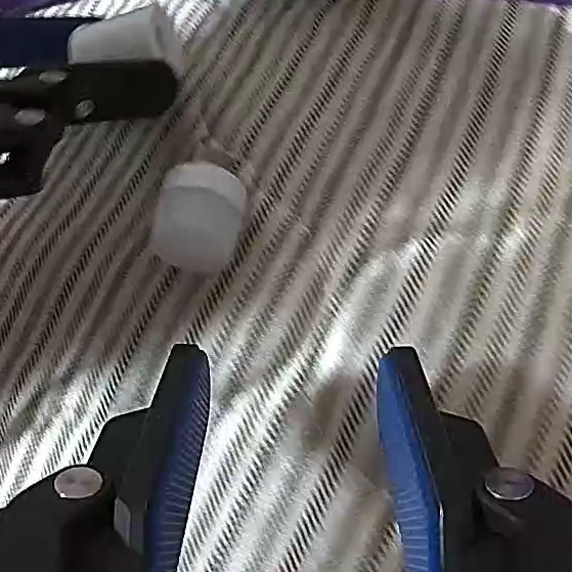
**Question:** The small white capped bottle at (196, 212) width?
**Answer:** About 2.3 cm.

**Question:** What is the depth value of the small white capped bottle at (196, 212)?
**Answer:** About 16.0 cm.

